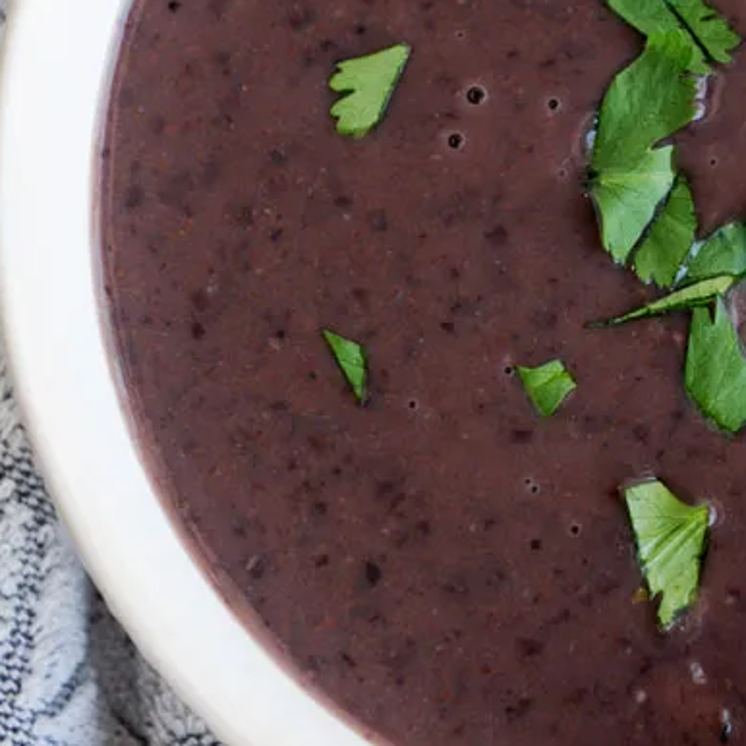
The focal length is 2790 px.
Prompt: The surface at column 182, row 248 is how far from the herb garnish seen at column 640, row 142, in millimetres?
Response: I'd say 54 mm.

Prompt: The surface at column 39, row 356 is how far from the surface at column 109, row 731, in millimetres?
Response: I'd say 68 mm.

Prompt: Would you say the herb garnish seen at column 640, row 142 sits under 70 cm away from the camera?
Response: yep

